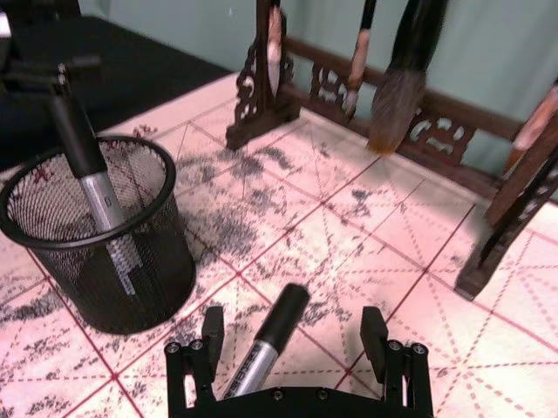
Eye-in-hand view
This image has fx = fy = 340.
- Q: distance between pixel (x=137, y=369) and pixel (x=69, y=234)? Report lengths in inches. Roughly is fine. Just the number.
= 4
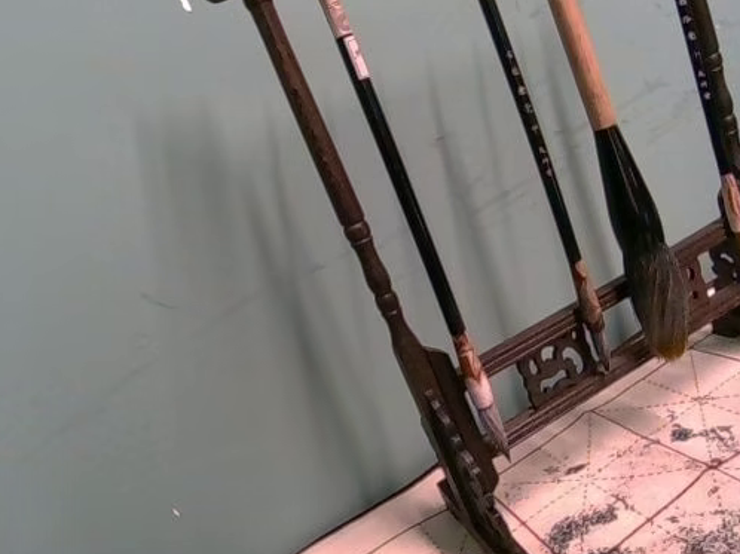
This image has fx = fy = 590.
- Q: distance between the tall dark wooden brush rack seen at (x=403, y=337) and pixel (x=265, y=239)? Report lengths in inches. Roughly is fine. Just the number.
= 6
